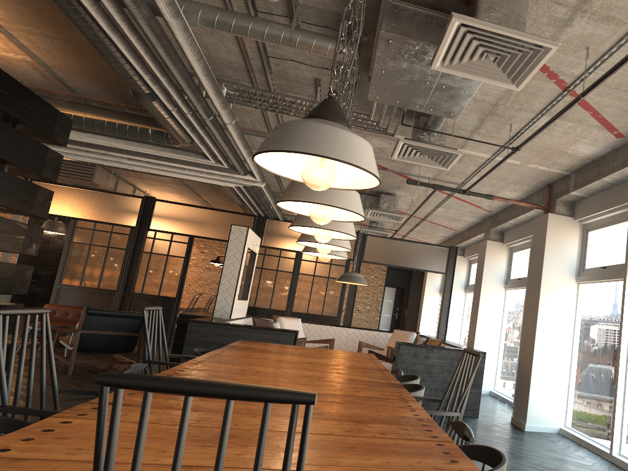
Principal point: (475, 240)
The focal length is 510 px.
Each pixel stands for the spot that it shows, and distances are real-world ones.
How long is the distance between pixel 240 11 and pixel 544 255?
4.20m

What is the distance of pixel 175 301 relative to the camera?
408 inches

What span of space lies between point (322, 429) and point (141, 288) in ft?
34.9

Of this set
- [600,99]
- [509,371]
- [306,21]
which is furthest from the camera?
[509,371]

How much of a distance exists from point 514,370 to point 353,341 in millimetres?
3210

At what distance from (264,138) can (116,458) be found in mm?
5754

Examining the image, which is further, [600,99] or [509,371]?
[509,371]

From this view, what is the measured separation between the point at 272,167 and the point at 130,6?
7.20 feet

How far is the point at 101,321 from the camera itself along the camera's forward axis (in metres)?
6.29

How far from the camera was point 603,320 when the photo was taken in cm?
583

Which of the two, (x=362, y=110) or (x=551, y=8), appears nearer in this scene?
(x=551, y=8)

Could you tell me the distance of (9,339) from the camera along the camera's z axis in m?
8.22

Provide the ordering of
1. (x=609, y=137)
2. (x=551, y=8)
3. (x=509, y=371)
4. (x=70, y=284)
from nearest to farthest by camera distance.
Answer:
(x=551, y=8)
(x=609, y=137)
(x=509, y=371)
(x=70, y=284)

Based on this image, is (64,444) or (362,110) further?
(362,110)

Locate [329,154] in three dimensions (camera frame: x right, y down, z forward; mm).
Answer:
(-384, -225, 1331)

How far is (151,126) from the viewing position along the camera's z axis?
5.70 meters

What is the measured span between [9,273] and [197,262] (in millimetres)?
9778

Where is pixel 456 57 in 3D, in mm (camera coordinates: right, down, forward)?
(-118, -1086, 3032)

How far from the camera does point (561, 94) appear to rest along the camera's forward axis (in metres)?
4.16

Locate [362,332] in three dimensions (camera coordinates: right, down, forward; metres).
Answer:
(-2.12, 1.72, 9.60)

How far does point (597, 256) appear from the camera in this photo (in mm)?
6257

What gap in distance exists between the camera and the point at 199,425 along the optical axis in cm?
149

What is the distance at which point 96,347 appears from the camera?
248 inches
